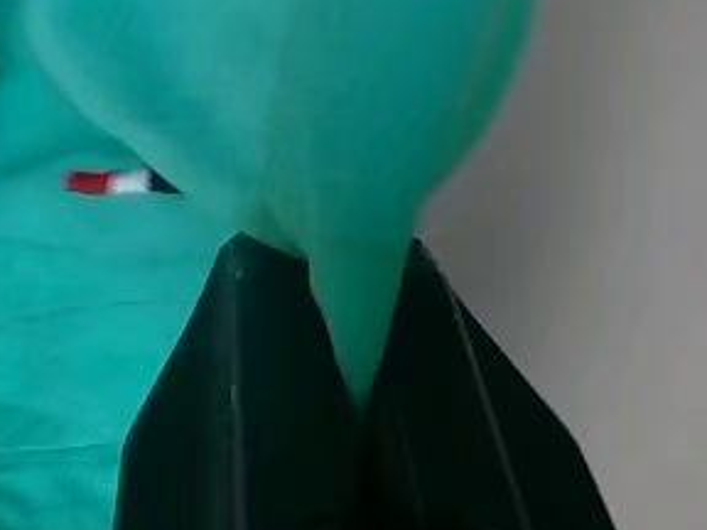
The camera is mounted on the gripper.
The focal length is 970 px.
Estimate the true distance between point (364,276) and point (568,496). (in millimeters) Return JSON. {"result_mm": 21}
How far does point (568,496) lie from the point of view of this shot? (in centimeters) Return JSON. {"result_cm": 7}
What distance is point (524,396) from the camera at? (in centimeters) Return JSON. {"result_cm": 7}
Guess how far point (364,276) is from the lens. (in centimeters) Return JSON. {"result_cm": 7}
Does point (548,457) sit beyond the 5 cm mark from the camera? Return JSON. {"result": true}
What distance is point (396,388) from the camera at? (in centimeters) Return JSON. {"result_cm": 7}
